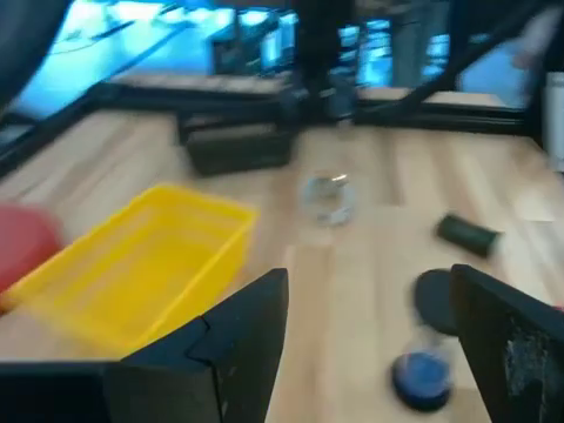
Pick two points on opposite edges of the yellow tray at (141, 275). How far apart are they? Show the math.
Physical size ≈ 15.8 cm
Edge pixels: (65, 330), (240, 205)
Size in the image = √((240 - 65)² + (330 - 205)²) = 215 px
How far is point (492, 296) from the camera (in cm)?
8.3
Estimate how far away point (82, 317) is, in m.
0.30
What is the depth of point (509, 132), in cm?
63.3
